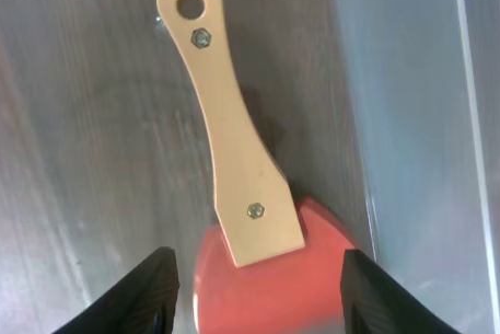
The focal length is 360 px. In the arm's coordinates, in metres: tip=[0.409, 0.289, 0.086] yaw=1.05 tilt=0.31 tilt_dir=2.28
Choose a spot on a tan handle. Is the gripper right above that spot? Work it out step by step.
Tan handle: at (262, 230)
Where the gripper would land: (240, 197)
Offset right in the picture ~ 0.009 m
Offset up in the picture ~ -0.016 m
Picture right, in the arm's axes = (cos(yaw), sin(yaw)) = (cos(1.05), sin(1.05)) = (0.498, 0.867)
Picture up, in the arm's axes = (-sin(yaw), cos(yaw)) = (-0.867, 0.498)
Move = offset right * picture right + offset up * picture up = 0.009 * (0.498, 0.867) + (-0.016) * (-0.867, 0.498) = (0.018, 0.000) m
New position = tip + move = (0.409, 0.289) + (0.018, 0.000) = (0.427, 0.289) m
Distance to move = sqrt(0.018**2 + 0.000**2) = 0.018 m
Lined up (within 0.02 m)? 0.018 < 0.02, so yes
